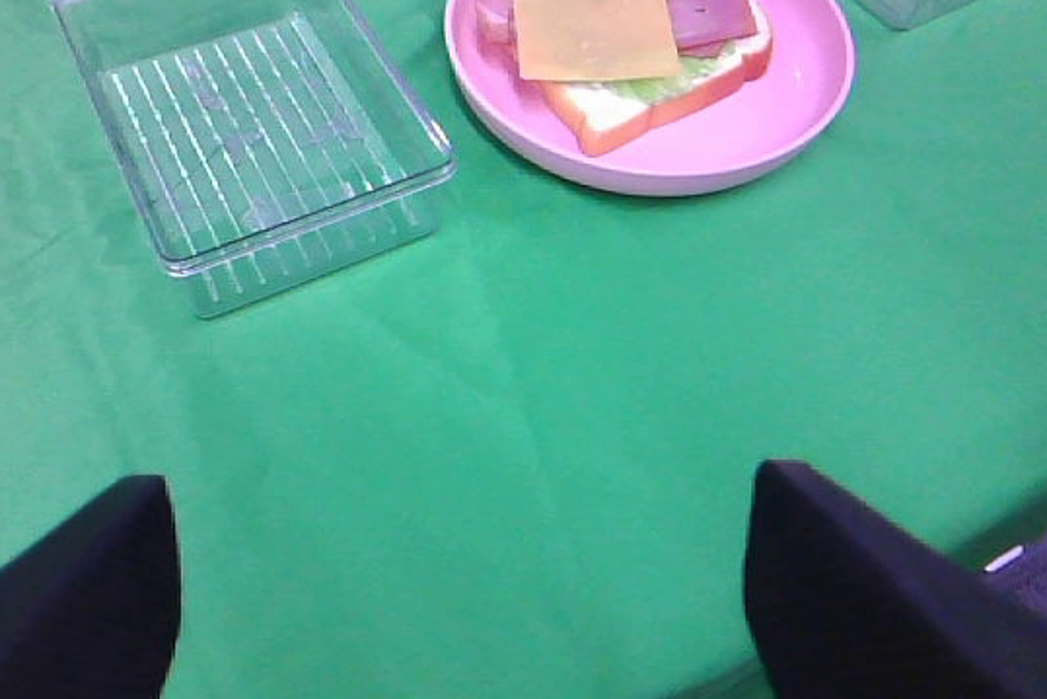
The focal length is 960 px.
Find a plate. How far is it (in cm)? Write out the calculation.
Position in the image: (740, 139)
Opposite edges: (445, 29), (852, 66)
Size in the image = √((852 − 445)² + (66 − 29)²) = 409 px
Real size ≈ 20.7 cm
Depth = focal length × real size / size in the image = 960 × 20.7 / 409 = 48.6 cm
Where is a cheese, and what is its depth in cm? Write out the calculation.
Position in the image: (592, 14)
Opposite edges: (514, 16), (668, 16)
Size in the image = 668 − 514 = 154 px
Real size ≈ 7.9 cm
Depth = focal length × real size / size in the image = 960 × 7.9 / 154 = 49.2 cm
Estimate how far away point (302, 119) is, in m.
0.498
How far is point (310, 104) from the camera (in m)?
0.505
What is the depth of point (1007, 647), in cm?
7.7
